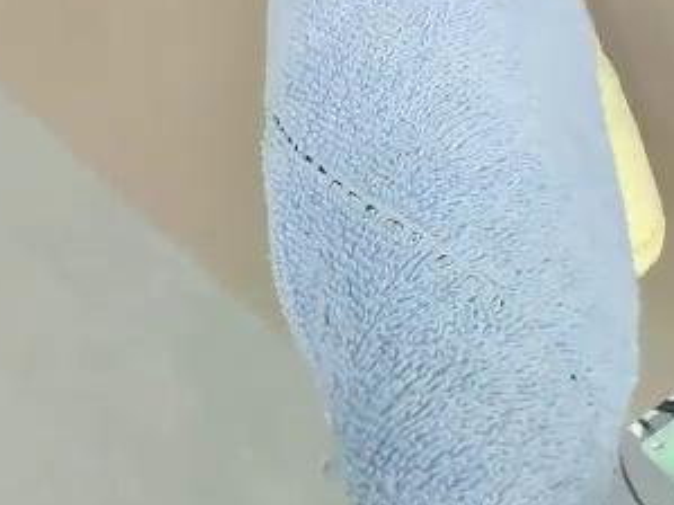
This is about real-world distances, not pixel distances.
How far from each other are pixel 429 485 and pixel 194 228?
0.488m

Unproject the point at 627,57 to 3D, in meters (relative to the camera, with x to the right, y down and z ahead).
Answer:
(0.175, -0.117, 0.463)

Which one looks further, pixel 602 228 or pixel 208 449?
pixel 208 449

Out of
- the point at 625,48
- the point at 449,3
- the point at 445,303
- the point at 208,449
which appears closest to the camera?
the point at 445,303

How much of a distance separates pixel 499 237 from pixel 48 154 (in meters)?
1.569

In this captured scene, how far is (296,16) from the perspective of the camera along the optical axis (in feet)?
0.467

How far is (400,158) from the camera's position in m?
0.124

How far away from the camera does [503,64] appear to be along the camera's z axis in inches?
5.09

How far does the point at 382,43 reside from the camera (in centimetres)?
13.2

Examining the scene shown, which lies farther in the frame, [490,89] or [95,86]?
[95,86]

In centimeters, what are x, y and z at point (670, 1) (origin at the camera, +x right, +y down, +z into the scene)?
(19.8, -14.9, 44.3)

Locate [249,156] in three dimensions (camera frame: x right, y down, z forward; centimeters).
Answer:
(-5.9, -6.4, 54.4)

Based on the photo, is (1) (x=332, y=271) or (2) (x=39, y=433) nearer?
(1) (x=332, y=271)

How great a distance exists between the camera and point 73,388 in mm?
1807

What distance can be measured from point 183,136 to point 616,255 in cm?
45.9

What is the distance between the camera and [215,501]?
1864 millimetres

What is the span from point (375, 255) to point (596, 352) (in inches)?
1.37

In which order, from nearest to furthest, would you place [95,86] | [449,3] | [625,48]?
[449,3], [625,48], [95,86]

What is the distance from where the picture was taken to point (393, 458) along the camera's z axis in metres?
0.108

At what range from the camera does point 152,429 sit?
1802mm

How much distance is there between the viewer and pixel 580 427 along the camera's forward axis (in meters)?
0.107

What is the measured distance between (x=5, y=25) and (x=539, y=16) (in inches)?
19.81

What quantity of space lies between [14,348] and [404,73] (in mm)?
1849
